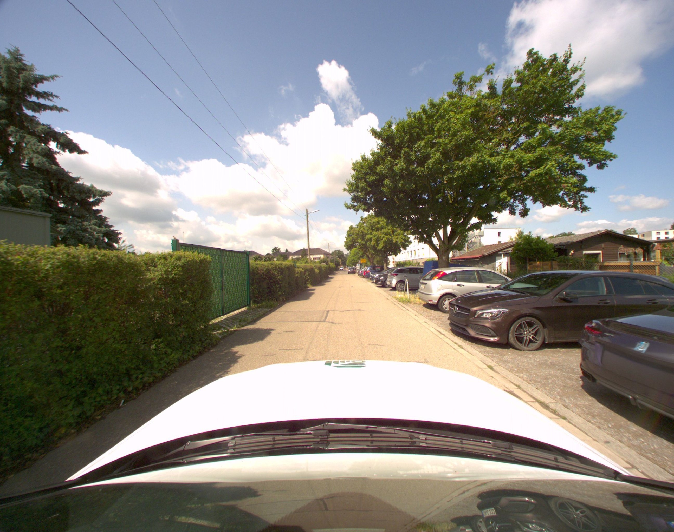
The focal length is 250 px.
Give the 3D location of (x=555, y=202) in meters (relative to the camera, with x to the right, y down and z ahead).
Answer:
(7.11, -2.04, 8.38)

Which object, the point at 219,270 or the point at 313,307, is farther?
the point at 313,307

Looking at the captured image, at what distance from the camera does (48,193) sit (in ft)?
43.9

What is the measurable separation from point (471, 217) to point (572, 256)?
7396 mm

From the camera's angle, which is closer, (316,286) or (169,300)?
(169,300)

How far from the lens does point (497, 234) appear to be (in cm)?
7528

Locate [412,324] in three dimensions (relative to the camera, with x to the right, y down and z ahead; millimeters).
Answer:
(1883, 1576, 6697)

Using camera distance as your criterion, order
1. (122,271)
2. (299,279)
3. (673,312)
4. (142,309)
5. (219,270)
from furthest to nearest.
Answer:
(299,279)
(219,270)
(142,309)
(122,271)
(673,312)

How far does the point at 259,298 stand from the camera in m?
10.4

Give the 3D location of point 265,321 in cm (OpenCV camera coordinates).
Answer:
(-213, 158, 703)

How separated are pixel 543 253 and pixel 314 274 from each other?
52.0 feet

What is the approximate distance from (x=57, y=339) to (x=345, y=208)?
37.6ft

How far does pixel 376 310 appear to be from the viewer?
345 inches

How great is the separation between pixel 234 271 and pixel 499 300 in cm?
763

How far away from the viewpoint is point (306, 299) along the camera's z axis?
1175 centimetres

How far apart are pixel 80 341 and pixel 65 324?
22cm

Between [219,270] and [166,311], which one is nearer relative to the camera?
[166,311]

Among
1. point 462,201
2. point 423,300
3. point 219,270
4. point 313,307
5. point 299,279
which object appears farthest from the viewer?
point 299,279

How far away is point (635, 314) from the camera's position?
2.78m

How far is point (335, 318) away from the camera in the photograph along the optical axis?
7422mm

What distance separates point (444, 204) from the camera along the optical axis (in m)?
10.5

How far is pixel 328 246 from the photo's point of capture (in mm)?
62964

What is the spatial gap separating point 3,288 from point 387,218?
12044mm
